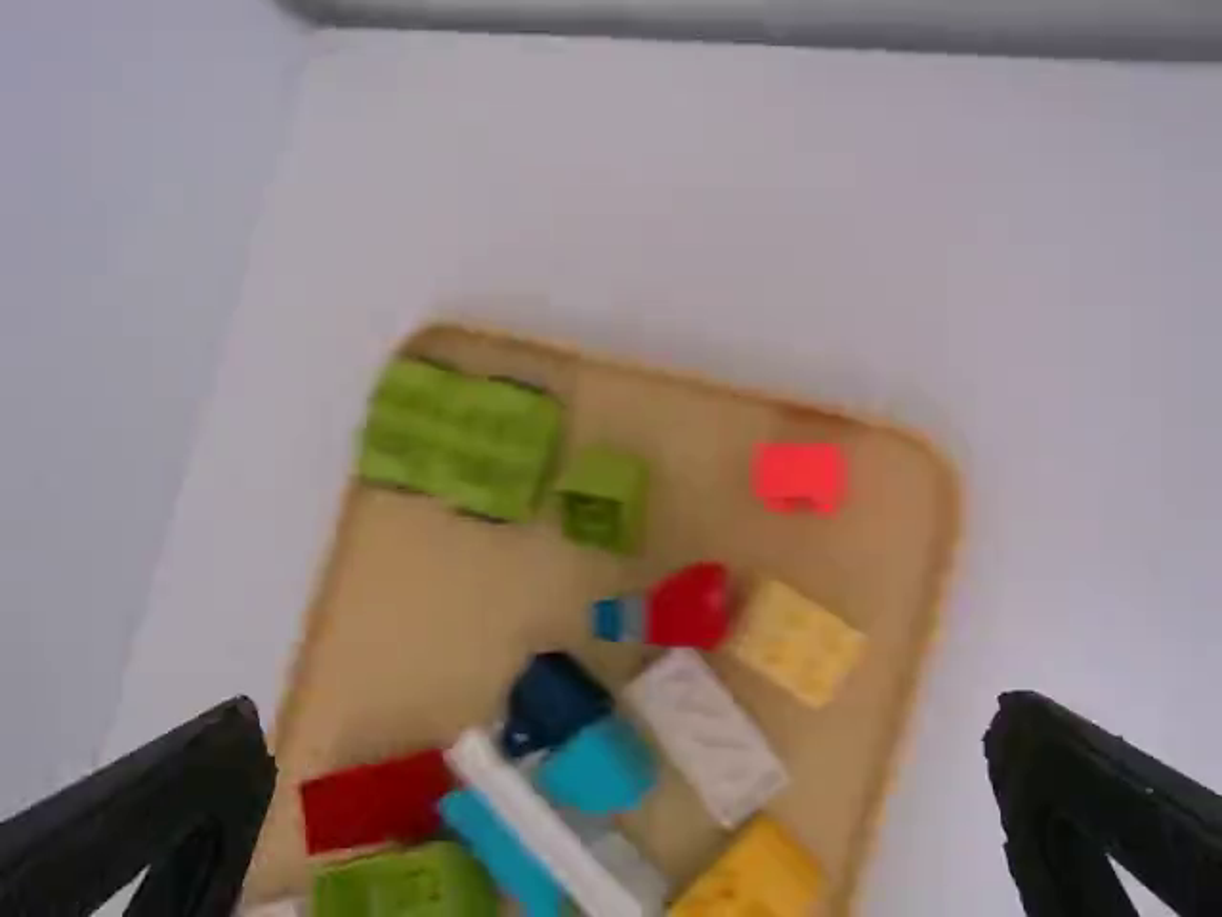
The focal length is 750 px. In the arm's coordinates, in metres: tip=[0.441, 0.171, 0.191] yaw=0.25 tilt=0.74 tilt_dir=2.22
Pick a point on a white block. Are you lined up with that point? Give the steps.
White block: pixel (707, 734)
Going straight down, the gripper lands at: (807, 661)
Gap right in the picture ≈ -0.040 m
Gap up in the picture ≈ -0.028 m
Picture right, in the arm's axes = (cos(yaw), sin(yaw)) = (cos(0.25), sin(0.25)) = (0.969, 0.247)
Picture up, in the arm's axes = (-sin(yaw), cos(yaw)) = (-0.247, 0.969)
Move = gap right × picture right + gap up × picture up = -0.040 × (0.969, 0.247) + (-0.028) × (-0.247, 0.969) = (-0.032, -0.037) m
Target = tip + move = (0.441, 0.171) + (-0.032, -0.037) = (0.409, 0.134) m
Length of the move = √((-0.032)² + (-0.037)²) = 0.049 m
Lined up (within 0.02 m)? 0.049 ≥ 0.02, so no
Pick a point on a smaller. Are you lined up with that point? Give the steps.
Smaller: pixel (606, 501)
Going straight down, the gripper lands at: (807, 661)
Gap right in the picture ≈ -0.076 m
Gap up in the picture ≈ 0.064 m
Picture right, in the arm's axes = (cos(yaw), sin(yaw)) = (cos(0.25), sin(0.25)) = (0.969, 0.247)
Picture up, in the arm's axes = (-sin(yaw), cos(yaw)) = (-0.247, 0.969)
Move = gap right × picture right + gap up × picture up = -0.076 × (0.969, 0.247) + 0.064 × (-0.247, 0.969) = (-0.089, 0.043) m
Target = tip + move = (0.441, 0.171) + (-0.089, 0.043) = (0.352, 0.214) m
Length of the move = √((-0.089)² + 0.043²) = 0.099 m
Lined up (within 0.02 m)? 0.099 ≥ 0.02, so no
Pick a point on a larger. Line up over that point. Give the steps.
Larger: pixel (461, 440)
Going straight down, the gripper lands at: (807, 661)
Gap right in the picture ≈ -0.142 m
Gap up in the picture ≈ 0.094 m
Picture right, in the arm's axes = (cos(yaw), sin(yaw)) = (cos(0.25), sin(0.25)) = (0.969, 0.247)
Picture up, in the arm's axes = (-sin(yaw), cos(yaw)) = (-0.247, 0.969)
Move = gap right × picture right + gap up × picture up = -0.142 × (0.969, 0.247) + 0.094 × (-0.247, 0.969) = (-0.161, 0.056) m
Target = tip + move = (0.441, 0.171) + (-0.161, 0.056) = (0.280, 0.227) m
Length of the move = √((-0.161)² + 0.056²) = 0.170 m
Lined up already (within 0.02 m)? 0.170 ≥ 0.02, so no
